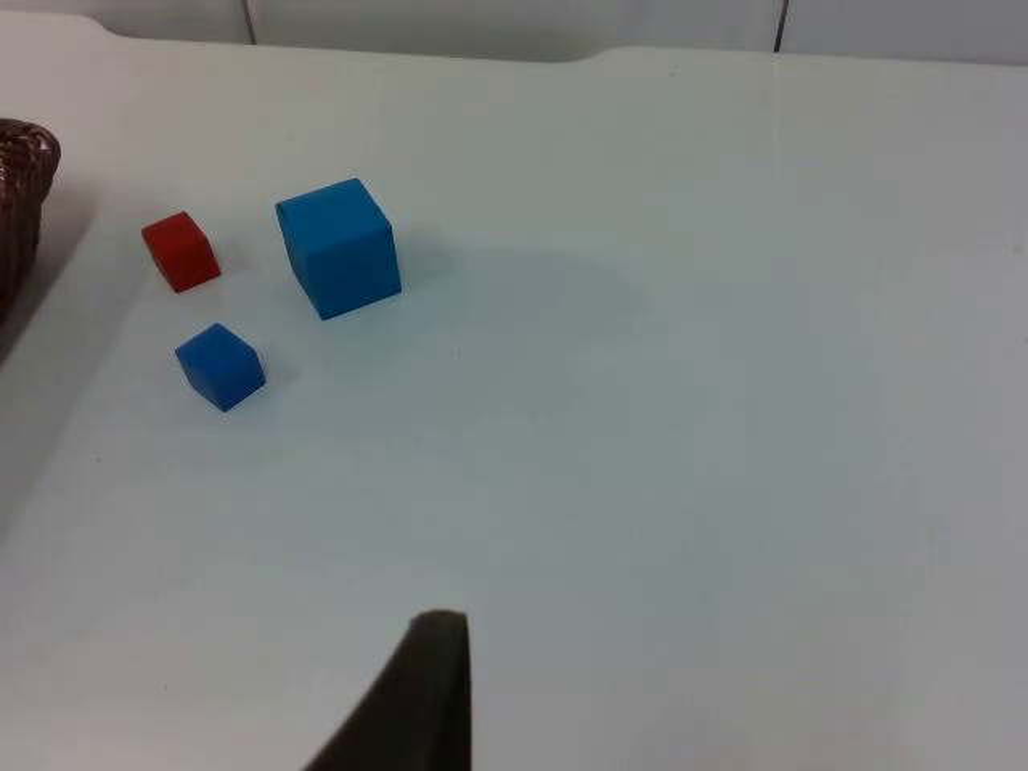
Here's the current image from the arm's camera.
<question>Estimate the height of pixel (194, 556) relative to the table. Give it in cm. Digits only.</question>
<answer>0.0</answer>
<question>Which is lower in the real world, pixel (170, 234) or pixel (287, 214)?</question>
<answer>pixel (170, 234)</answer>
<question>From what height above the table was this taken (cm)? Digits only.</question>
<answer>38.1</answer>
